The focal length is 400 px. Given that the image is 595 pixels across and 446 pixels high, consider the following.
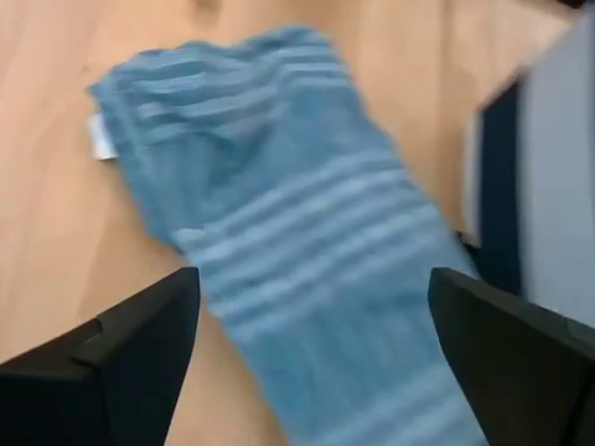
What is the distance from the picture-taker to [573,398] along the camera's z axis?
0.206 feet

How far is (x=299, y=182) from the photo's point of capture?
29.6cm

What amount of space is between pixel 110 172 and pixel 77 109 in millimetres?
56

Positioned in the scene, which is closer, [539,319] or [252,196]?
[539,319]

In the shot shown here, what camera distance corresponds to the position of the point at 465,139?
42.3cm

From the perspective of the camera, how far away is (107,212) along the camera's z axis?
287mm

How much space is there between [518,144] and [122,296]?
335mm

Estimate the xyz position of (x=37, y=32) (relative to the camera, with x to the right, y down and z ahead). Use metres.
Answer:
(-0.202, -0.147, 0.299)

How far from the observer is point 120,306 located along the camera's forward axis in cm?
7.7

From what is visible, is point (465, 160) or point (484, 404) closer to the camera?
point (484, 404)

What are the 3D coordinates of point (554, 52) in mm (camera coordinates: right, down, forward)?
(201, -133, 320)

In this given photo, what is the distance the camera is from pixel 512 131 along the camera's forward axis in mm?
350

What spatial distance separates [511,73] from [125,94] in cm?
42.3

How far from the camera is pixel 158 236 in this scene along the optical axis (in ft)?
0.920

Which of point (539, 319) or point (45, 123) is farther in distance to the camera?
point (45, 123)

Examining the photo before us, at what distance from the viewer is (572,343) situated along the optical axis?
0.066 m

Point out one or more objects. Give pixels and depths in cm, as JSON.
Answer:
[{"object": "shirt", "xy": [293, 236], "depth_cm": 28.5}]

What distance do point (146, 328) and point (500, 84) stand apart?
0.498 meters
